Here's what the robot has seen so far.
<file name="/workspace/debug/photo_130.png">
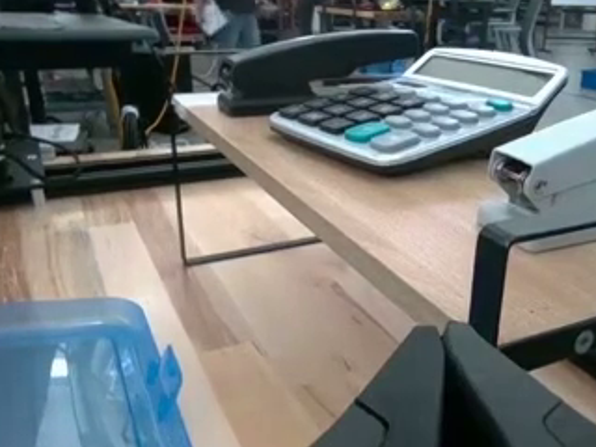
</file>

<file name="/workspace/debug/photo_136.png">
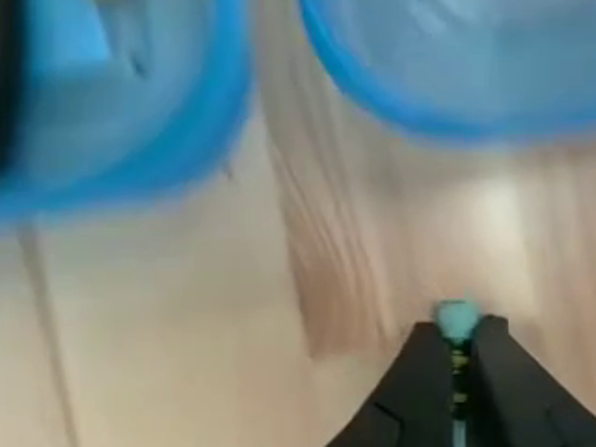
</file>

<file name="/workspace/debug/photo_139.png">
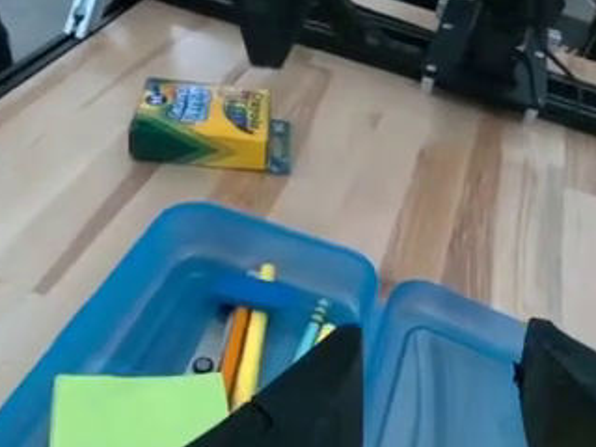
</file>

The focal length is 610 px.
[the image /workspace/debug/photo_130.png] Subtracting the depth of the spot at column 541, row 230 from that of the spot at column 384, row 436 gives -11 centimetres.
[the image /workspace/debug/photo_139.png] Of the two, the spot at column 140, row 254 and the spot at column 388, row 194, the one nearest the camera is the spot at column 140, row 254.
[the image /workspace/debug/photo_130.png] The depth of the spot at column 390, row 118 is 35 centimetres.
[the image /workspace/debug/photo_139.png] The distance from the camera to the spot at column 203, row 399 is 30 centimetres.
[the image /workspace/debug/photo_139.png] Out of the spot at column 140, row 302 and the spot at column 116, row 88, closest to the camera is the spot at column 140, row 302.
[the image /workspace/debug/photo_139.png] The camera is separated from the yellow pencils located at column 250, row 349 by 34 centimetres.
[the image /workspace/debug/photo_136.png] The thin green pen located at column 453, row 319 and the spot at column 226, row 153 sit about 5 centimetres from each other.
